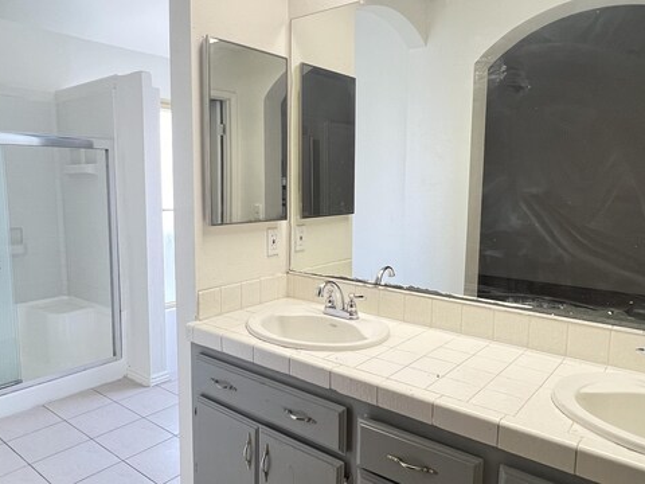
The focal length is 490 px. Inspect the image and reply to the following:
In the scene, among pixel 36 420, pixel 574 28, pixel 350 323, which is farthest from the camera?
pixel 36 420

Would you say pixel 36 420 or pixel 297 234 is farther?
pixel 36 420

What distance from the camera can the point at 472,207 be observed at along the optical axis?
1.77 metres

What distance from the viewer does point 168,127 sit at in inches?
163

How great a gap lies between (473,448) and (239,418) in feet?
2.60

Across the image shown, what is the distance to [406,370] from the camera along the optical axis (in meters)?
1.40

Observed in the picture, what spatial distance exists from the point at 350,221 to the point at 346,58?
0.68 metres

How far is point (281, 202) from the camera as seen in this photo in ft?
6.93

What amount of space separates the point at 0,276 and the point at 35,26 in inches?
70.9

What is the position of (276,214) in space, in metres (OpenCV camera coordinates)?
(-0.20, -0.12, 2.08)

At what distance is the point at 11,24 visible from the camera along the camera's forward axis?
342 cm

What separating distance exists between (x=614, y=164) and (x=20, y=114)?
12.4 feet

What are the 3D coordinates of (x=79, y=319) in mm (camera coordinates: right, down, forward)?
(-1767, 562, 3560)

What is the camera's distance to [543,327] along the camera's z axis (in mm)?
1559

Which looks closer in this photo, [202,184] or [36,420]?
[202,184]

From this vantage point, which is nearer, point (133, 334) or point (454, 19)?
point (454, 19)

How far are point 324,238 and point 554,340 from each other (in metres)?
1.01

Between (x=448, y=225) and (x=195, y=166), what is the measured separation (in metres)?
0.95

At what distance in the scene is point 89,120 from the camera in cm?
356

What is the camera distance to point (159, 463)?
8.03 feet

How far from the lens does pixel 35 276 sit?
372cm

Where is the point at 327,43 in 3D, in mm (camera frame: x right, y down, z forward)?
(19, -842, 2096)

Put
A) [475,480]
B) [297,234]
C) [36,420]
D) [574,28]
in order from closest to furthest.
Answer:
[475,480]
[574,28]
[297,234]
[36,420]
